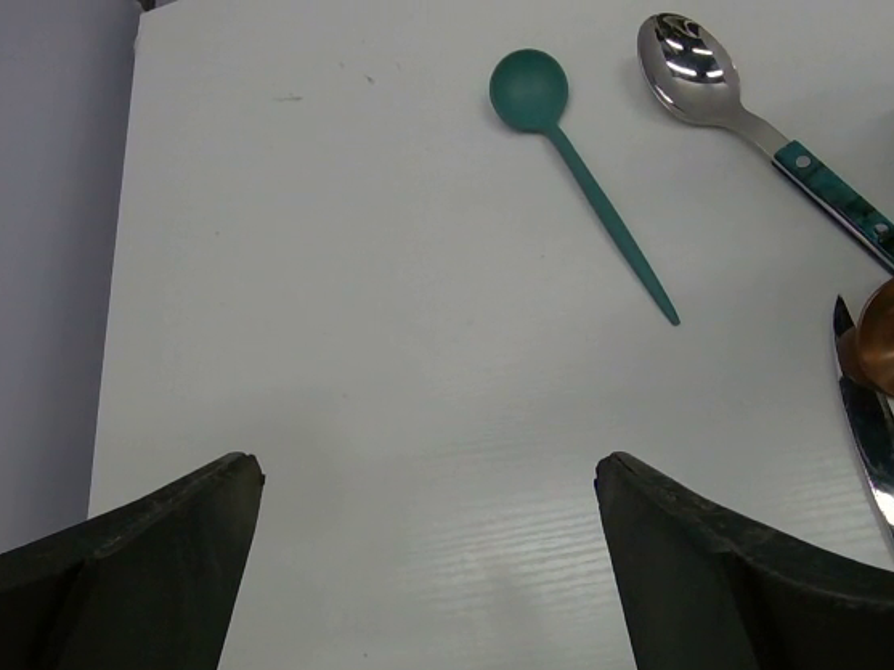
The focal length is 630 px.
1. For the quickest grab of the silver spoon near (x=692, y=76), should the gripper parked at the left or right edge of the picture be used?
right
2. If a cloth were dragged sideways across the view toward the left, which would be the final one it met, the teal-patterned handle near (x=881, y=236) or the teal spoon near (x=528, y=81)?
the teal spoon
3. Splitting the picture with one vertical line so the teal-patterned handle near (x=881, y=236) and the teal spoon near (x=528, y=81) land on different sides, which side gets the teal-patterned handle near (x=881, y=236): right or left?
right
